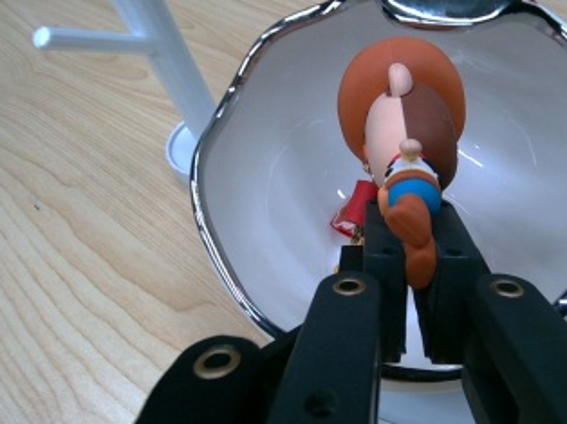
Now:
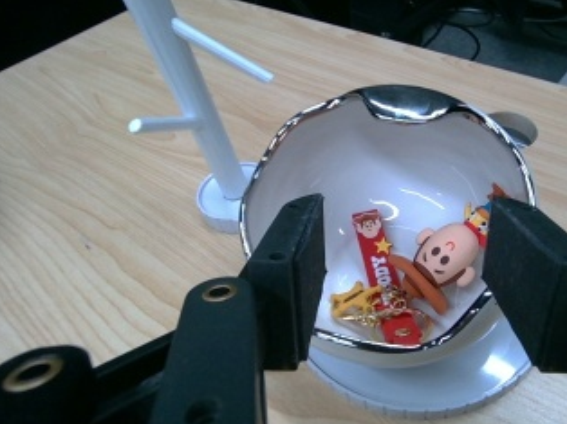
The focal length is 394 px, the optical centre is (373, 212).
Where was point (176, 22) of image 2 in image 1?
out of view
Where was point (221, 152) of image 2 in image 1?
[188, 88]
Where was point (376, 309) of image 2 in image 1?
hidden
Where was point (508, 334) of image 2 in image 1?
hidden
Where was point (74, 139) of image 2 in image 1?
[29, 78]
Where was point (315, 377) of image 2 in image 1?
hidden
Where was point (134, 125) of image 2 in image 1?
[41, 35]
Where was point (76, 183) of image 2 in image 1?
[28, 129]
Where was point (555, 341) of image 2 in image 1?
on the gripper
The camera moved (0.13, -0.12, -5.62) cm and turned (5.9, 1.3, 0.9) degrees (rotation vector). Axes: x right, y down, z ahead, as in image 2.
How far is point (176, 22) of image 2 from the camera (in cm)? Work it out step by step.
Same point in image 1: out of view, so can't triangulate
Depth ~ 19.3 cm
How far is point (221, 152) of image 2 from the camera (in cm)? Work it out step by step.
Same point in image 1: (188, 88)
Lens distortion: small
Corrected for the turn = (188, 88) rotated by (-5.9, -1.3, -0.9) degrees = (180, 133)
Parallax in x = 180 - 221 = -41 px
Pixels from centre = 180 - 373 = -193 px
Depth = (focal length * move right - pixels from centre * move ahead) / parallax = (394 * 0.13 - (-193) * (-5.62)) / (-41) = (51.22 - 1084.66) / (-41) = -1033.44 / (-41) = 25.2 cm
